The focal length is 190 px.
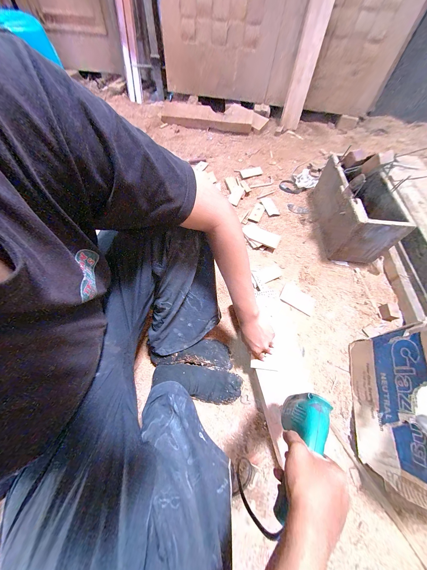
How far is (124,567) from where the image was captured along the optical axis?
178mm

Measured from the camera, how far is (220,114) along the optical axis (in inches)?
56.36

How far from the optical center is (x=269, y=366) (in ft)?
1.774

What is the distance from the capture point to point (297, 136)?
4.313 ft

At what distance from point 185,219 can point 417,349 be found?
0.619 metres

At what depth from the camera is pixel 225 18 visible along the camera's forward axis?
1145mm

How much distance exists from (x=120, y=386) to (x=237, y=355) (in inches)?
14.36

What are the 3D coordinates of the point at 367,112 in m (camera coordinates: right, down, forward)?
(1.093, -1.222, 1.323)

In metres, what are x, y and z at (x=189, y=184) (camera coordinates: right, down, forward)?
(-0.036, -0.152, 0.282)

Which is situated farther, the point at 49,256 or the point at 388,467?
the point at 388,467

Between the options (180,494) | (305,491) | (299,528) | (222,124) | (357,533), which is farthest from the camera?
(222,124)

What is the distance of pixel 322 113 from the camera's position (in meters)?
1.428

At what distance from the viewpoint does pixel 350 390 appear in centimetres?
56.7

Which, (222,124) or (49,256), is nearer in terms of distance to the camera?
(49,256)

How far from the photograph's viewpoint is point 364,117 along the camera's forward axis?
4.550 feet

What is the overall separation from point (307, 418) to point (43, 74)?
52.1cm

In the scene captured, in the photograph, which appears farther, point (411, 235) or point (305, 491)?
point (411, 235)

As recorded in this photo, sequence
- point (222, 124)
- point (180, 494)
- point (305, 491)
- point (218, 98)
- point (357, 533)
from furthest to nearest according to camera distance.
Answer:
point (218, 98), point (222, 124), point (357, 533), point (180, 494), point (305, 491)

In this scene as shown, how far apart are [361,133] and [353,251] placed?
3.935ft

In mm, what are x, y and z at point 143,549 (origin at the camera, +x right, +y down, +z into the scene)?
(-71, 265, 188)

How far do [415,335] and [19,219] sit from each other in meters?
0.759

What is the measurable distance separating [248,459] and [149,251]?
588mm

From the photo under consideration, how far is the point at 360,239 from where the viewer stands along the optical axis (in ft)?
2.194
